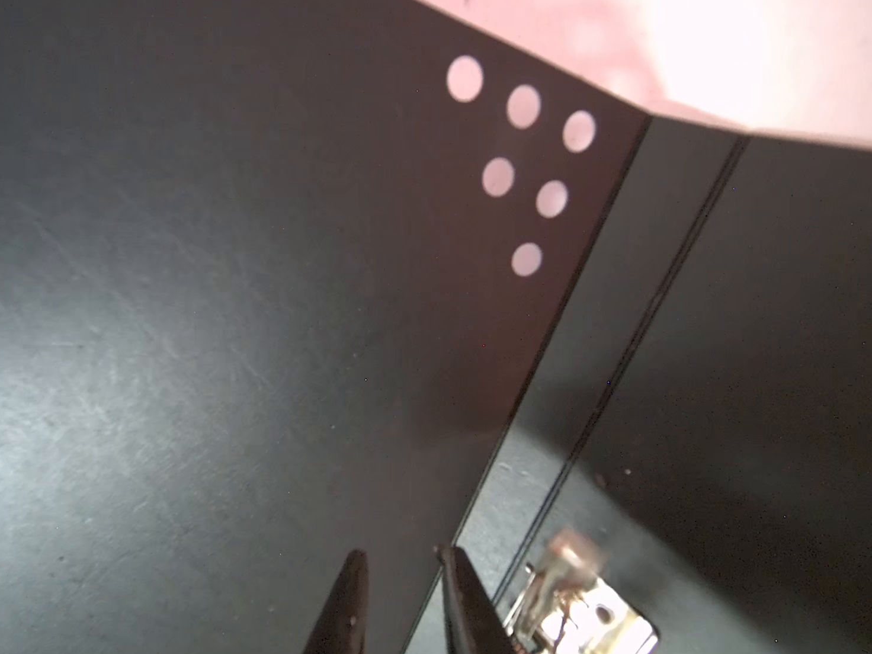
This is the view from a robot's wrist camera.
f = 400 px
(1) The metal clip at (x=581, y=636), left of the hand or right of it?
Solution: right
